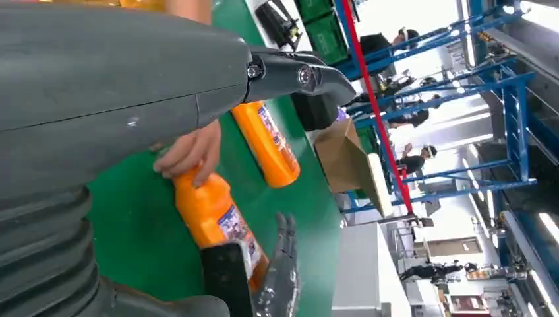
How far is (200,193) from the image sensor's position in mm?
393

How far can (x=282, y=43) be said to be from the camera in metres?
0.884

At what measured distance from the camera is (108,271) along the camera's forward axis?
12.64 inches

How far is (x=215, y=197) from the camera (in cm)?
40.4

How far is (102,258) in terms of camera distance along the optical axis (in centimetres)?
31.8

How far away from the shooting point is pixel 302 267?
0.726 m

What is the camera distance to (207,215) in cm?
39.8

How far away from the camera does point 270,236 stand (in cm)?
63.0

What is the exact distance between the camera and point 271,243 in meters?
0.624
